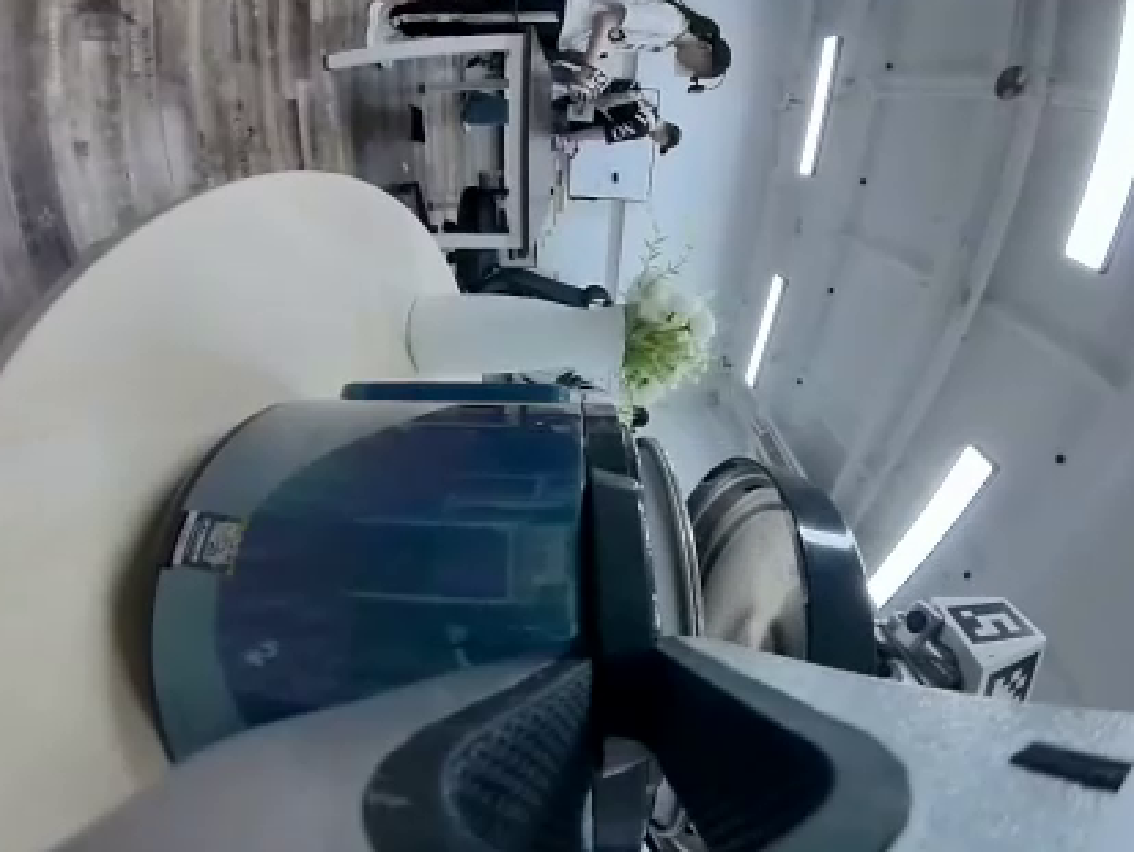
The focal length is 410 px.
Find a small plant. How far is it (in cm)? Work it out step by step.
Position in the image: (672, 330)
Opposite edges: (625, 323), (713, 323)
Size in the image = 713 − 625 = 88 px
True size ≈ 9.6 cm
Distance = focal length × true size ÷ size in the image = 410 × 9.6 ÷ 88 = 44.7 cm
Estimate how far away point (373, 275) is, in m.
0.32
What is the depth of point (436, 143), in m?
2.28
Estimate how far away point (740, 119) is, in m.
3.87
